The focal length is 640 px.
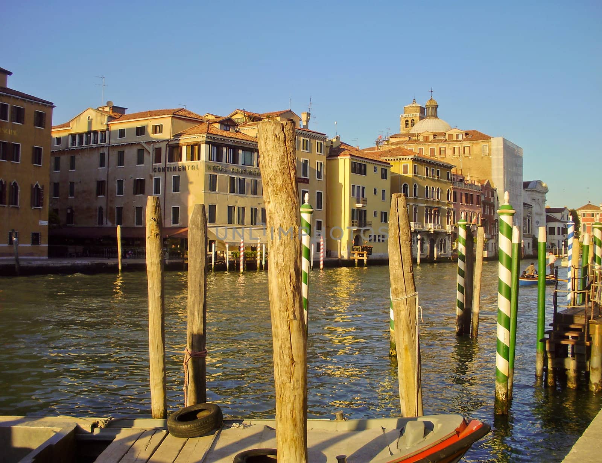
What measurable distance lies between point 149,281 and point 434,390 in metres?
4.31

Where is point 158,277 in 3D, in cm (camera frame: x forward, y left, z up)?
(557, 124, -40)

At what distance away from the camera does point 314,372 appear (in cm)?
920

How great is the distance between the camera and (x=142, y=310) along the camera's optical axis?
15.6 m

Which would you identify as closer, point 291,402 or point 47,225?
point 291,402

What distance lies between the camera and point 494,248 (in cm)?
6372

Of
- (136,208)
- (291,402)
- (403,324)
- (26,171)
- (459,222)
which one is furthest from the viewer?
(136,208)

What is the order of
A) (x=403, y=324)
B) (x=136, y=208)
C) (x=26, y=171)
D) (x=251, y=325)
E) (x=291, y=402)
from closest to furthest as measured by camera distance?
(x=291, y=402) < (x=403, y=324) < (x=251, y=325) < (x=26, y=171) < (x=136, y=208)

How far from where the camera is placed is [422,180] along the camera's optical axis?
165 feet

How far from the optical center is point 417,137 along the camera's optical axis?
66875 millimetres

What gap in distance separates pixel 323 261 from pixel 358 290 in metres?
12.4

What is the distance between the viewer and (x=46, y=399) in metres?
7.69

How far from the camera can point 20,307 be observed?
15.9 metres

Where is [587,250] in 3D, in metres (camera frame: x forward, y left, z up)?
(11.31, -5.08, -0.34)

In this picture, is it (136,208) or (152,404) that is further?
(136,208)

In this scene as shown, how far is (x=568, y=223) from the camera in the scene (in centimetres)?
1287

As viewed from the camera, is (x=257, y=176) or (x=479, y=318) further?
(x=257, y=176)

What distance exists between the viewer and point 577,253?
37.2 feet

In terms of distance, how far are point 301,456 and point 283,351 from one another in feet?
2.08

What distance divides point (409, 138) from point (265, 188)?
215ft

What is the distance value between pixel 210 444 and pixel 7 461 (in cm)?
159

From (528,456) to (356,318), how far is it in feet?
29.7

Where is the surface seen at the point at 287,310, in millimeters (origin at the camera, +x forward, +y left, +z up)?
(3520, 74, -436)
